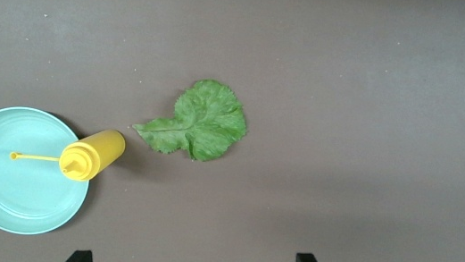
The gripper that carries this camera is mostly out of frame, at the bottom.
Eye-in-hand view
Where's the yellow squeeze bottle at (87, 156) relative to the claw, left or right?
Left.
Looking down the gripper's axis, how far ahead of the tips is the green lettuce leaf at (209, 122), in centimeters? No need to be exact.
38 cm.
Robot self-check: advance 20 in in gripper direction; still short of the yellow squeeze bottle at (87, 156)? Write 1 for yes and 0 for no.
0
